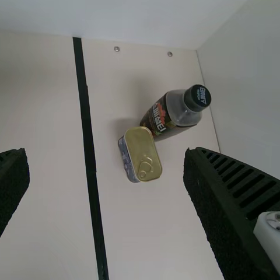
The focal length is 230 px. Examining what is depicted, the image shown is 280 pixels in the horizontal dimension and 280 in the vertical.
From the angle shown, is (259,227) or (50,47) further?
(50,47)

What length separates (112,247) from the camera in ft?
1.307

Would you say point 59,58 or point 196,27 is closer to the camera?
point 59,58

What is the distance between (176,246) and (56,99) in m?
0.366

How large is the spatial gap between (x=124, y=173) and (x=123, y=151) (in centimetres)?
4.3

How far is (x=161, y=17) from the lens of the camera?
0.477 meters

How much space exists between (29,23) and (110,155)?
29.7cm

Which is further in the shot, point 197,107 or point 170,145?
point 170,145

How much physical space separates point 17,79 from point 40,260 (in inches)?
12.47

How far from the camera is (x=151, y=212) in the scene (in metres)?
0.446

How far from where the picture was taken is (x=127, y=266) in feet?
1.311

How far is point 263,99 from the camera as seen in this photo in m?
0.459

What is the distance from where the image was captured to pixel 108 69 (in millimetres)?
493

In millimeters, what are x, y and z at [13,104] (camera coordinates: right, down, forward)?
(-227, -63, 394)

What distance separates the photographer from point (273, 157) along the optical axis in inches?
17.70

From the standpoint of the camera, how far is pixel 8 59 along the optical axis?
16.18 inches

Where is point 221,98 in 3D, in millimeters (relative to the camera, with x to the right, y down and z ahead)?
(191, -97, 554)
